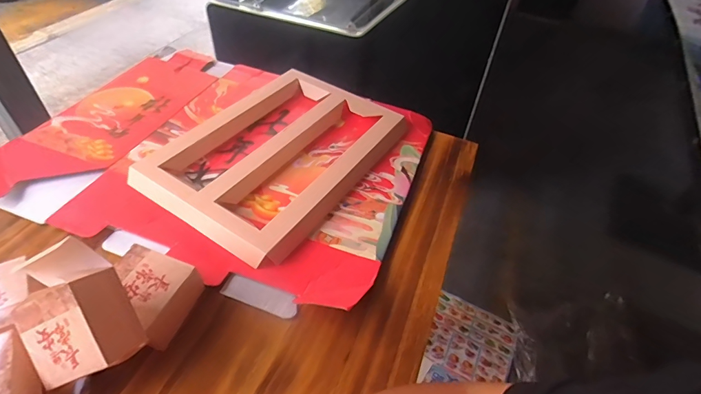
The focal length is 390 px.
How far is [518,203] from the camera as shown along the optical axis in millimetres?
1693

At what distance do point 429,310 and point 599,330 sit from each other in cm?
111.3

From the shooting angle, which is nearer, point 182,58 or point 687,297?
point 182,58

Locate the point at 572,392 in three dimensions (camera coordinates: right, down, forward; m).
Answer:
(0.641, 0.564, 1.127)

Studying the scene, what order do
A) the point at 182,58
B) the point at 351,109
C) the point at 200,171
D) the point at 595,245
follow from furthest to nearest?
1. the point at 595,245
2. the point at 182,58
3. the point at 351,109
4. the point at 200,171

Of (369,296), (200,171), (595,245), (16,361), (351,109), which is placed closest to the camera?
(16,361)

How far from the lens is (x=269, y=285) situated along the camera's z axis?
0.496 metres

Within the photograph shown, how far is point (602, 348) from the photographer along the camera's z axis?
3.998ft

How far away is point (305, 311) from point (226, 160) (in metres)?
0.314

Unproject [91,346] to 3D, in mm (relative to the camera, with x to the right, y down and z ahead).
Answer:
(-232, 135, 351)

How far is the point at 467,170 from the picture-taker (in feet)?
2.314

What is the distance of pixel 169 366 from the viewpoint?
0.435 metres

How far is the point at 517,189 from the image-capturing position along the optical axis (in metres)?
1.717

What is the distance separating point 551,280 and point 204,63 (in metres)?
1.383

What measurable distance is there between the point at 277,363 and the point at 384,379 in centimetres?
12.2

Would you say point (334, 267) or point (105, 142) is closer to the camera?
point (334, 267)

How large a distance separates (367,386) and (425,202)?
1.001ft

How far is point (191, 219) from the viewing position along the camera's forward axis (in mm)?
553

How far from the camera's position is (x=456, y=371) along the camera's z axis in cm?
120.5

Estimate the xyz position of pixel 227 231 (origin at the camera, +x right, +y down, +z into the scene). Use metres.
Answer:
(-0.167, 0.047, 0.529)

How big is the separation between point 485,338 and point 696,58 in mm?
1010

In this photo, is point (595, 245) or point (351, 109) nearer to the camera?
point (351, 109)

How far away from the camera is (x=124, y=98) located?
745 millimetres
